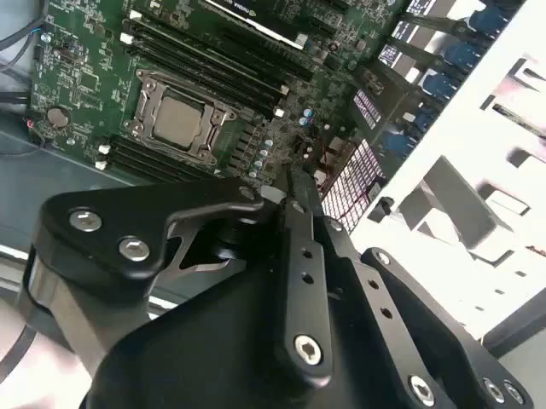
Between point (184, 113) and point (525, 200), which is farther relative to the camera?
point (525, 200)

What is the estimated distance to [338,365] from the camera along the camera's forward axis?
73 millimetres

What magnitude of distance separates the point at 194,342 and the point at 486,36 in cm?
20.8

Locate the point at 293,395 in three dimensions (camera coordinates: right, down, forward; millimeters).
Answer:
(4, 35, 61)

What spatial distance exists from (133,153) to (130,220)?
12.21 inches

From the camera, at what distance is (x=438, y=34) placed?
0.212 metres

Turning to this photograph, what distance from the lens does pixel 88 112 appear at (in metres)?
0.343

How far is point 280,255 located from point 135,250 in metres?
0.038

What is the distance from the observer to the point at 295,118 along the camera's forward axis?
0.339 meters

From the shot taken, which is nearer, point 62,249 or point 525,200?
point 62,249

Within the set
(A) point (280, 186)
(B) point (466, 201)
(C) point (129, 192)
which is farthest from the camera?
(B) point (466, 201)

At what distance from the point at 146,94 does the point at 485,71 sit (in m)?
0.281

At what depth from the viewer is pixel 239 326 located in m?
0.072

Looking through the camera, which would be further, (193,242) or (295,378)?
(193,242)

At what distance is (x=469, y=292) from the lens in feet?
1.593

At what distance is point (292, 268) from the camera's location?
0.281 ft

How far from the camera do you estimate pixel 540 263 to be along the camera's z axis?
1.484 feet

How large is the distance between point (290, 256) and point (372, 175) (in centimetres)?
18.1

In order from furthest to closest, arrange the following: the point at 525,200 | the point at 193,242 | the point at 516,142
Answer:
1. the point at 525,200
2. the point at 516,142
3. the point at 193,242

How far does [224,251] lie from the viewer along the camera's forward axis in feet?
0.368

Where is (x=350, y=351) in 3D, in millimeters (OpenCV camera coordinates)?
(18, 35, 78)

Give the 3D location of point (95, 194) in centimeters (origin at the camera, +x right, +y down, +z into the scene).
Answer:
(-4.4, -0.2, 8.3)

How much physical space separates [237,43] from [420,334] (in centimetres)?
28.2
